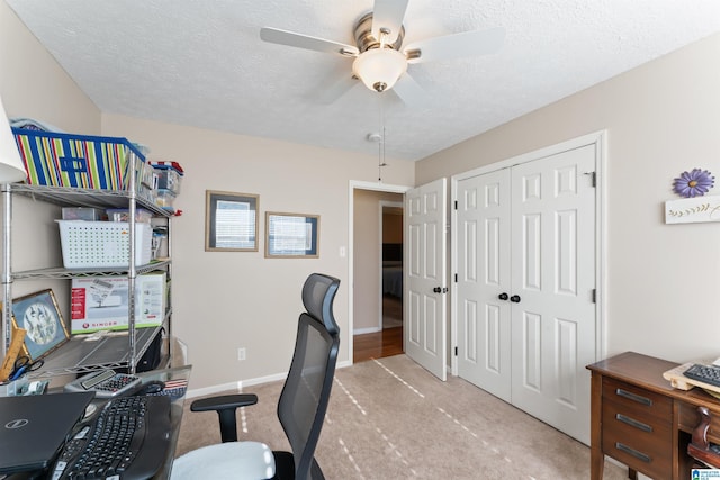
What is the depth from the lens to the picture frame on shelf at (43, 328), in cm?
138.4
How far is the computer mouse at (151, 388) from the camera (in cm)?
122.4
